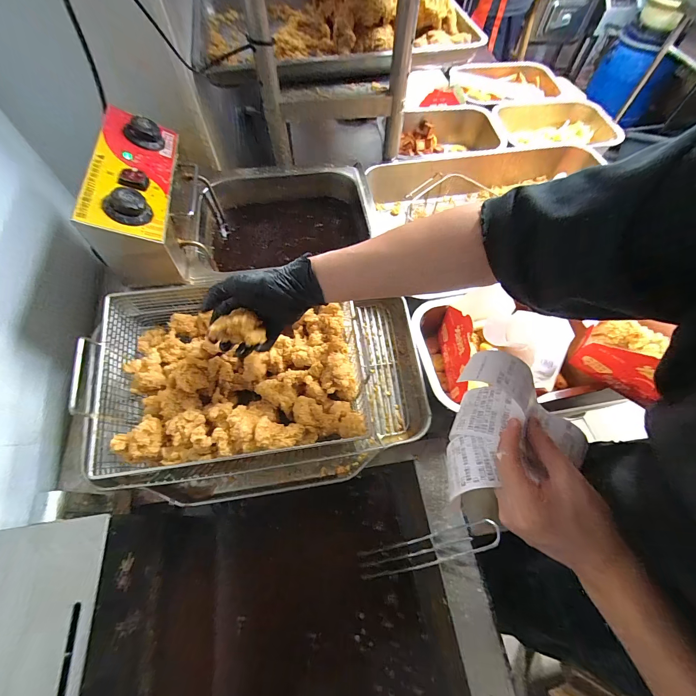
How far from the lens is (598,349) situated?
1.509ft

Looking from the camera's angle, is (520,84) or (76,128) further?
(520,84)

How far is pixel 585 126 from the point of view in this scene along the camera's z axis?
912 mm

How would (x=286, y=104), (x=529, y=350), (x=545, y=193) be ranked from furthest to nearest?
(x=286, y=104) > (x=529, y=350) > (x=545, y=193)

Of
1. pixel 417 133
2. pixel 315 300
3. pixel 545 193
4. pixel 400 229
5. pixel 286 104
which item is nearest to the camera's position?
pixel 545 193

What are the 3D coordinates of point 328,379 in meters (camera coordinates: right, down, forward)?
(-0.030, 0.048, 0.501)

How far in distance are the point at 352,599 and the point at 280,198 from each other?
759 mm

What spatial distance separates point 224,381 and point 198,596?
37.1 cm

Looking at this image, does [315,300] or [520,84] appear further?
[520,84]

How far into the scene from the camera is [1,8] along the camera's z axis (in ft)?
1.442

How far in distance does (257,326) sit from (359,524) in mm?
386

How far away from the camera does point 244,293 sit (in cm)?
39.0

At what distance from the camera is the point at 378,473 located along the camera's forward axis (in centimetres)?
60.0

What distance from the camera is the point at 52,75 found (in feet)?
1.712

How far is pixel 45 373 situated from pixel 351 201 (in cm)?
62.6

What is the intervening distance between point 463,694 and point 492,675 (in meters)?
0.080

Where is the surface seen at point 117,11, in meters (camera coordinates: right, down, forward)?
(-0.331, -0.482, 0.468)

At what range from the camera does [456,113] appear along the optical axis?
0.884 metres

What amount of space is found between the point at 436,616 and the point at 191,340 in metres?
0.573

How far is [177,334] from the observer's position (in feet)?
1.712

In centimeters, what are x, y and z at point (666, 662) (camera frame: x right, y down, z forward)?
(22.4, 22.1, 23.0)

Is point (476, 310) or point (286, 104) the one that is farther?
point (286, 104)

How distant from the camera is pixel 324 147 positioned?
1.093m
